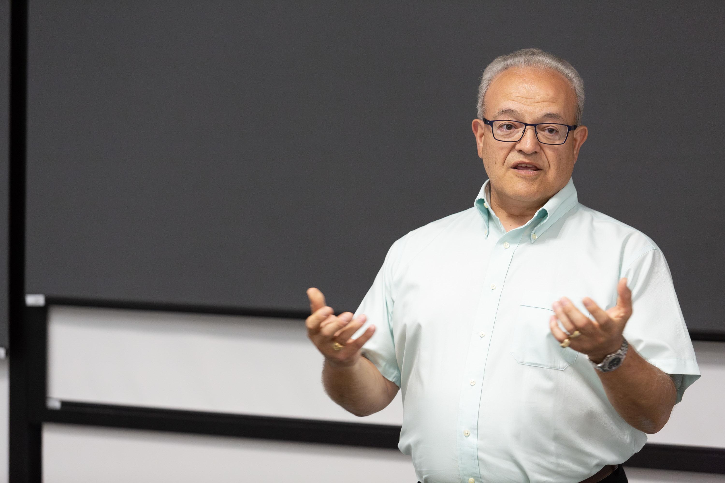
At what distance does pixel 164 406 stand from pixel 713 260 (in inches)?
86.1

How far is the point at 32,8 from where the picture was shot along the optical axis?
16.2ft

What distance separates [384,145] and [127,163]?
3.42 feet

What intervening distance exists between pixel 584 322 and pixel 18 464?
3.64 m

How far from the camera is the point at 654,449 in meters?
4.25

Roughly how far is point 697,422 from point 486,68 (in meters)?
1.78

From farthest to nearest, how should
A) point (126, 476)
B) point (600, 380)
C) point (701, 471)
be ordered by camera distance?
1. point (126, 476)
2. point (701, 471)
3. point (600, 380)

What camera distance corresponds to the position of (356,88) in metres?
4.59

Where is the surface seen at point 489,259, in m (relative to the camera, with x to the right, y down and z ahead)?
(0.28, 0.04, 2.74)

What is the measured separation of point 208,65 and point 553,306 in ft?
9.57

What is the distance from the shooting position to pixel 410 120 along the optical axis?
4535 mm

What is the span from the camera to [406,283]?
9.48ft

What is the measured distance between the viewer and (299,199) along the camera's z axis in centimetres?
465

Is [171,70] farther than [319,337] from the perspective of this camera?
Yes

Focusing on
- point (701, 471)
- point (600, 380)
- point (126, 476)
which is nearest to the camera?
point (600, 380)

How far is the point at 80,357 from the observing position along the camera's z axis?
501 centimetres

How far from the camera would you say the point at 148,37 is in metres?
4.83

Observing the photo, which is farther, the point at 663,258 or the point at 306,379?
the point at 306,379

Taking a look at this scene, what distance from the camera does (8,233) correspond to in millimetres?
4965

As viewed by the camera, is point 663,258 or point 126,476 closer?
point 663,258

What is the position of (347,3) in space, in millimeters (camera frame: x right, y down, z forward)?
(-55, -878, 4566)

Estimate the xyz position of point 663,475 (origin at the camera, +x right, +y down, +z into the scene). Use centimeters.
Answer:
(104, 81, 431)

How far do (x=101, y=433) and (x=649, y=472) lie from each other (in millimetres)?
2185
